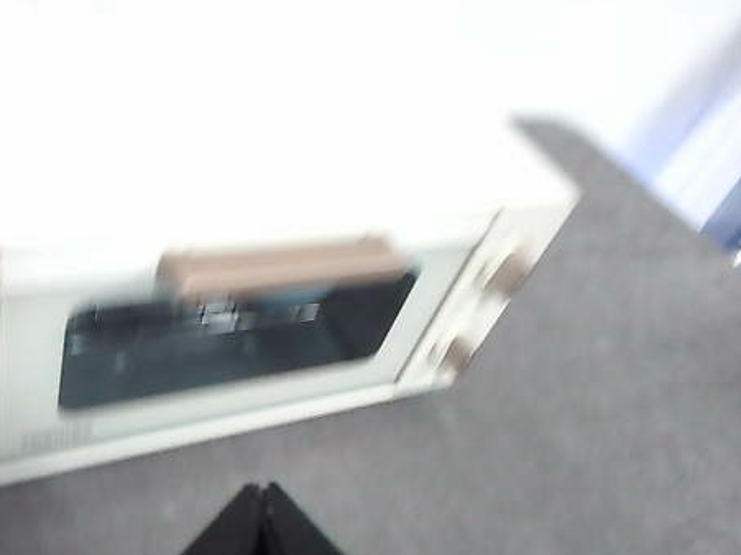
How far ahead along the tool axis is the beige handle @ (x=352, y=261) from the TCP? 27.8 cm
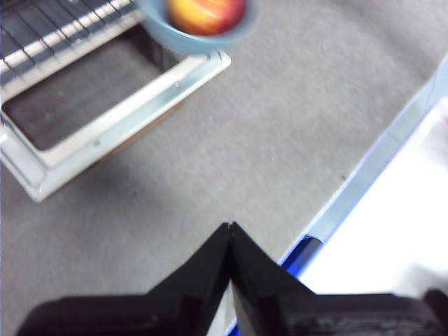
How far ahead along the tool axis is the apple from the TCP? 25.5 cm
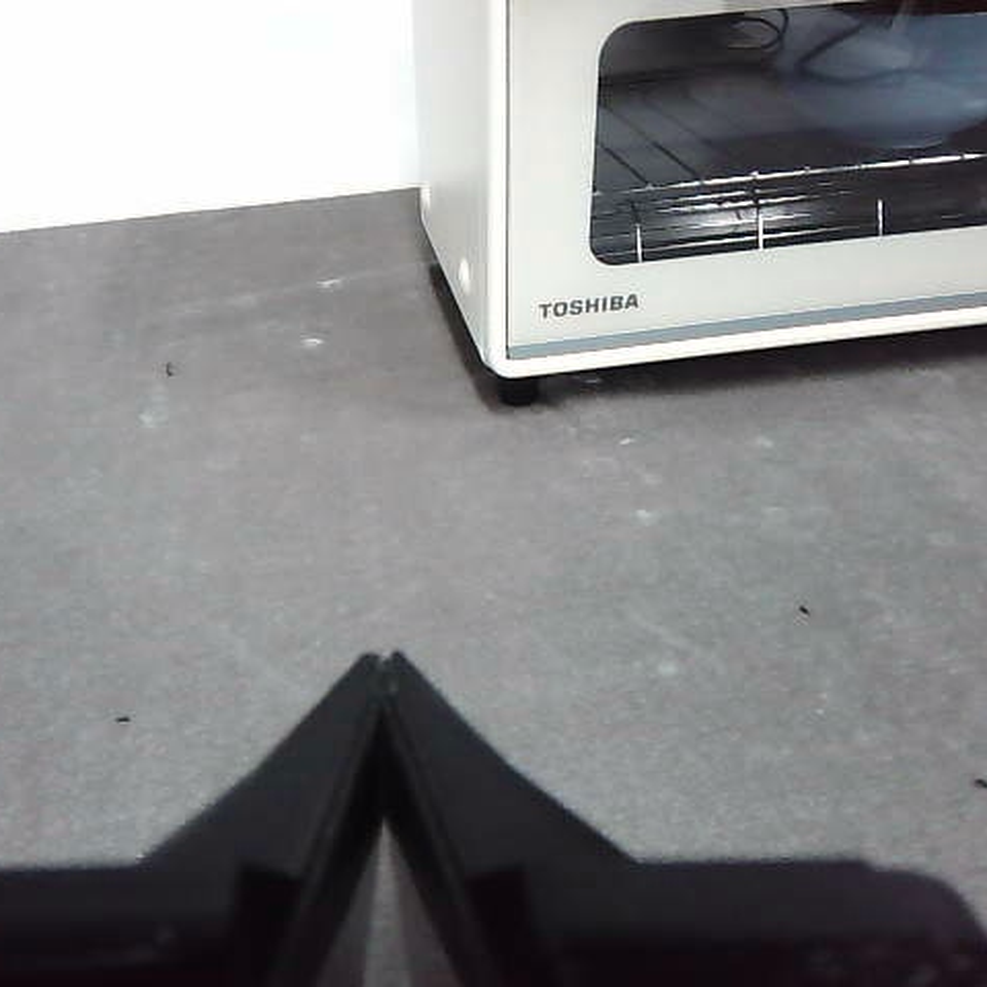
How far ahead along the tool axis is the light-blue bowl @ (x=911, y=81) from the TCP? 27.7 cm
